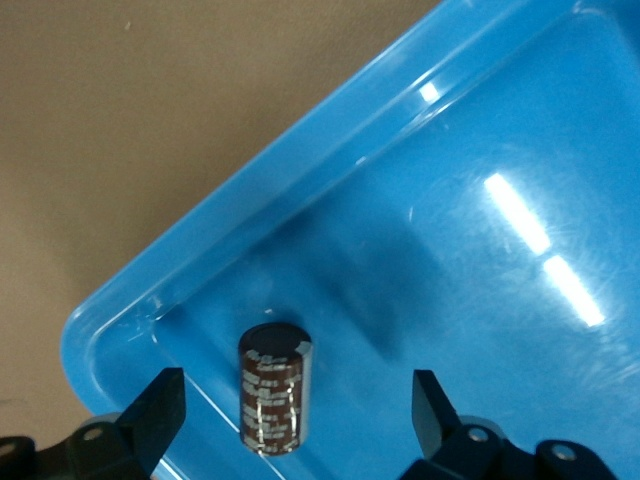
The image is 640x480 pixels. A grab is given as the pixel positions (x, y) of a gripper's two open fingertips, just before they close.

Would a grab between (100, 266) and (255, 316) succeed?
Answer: No

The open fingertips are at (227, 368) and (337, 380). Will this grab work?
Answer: Yes

